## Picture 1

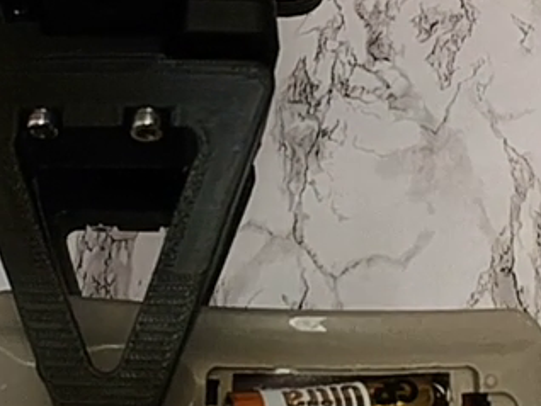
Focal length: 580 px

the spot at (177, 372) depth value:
0.11 m.
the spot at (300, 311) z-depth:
0.12 m.
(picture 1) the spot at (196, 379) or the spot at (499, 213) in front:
The spot at (196, 379).
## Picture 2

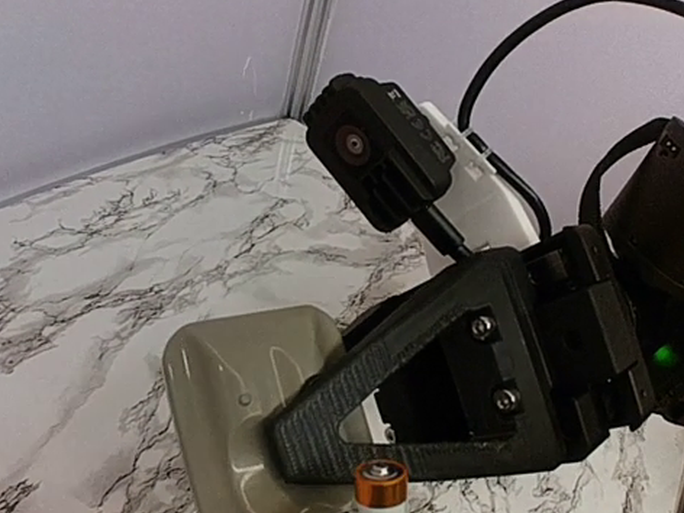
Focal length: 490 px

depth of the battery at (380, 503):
0.08 m.
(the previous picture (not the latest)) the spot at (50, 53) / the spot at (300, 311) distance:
0.07 m.
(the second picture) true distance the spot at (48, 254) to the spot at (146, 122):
0.25 m.
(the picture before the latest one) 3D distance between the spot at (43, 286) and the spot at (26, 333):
0.01 m.
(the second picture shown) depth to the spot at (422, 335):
0.12 m.
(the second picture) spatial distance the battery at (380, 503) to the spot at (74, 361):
0.34 m.
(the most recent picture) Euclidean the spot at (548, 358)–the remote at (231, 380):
0.09 m.
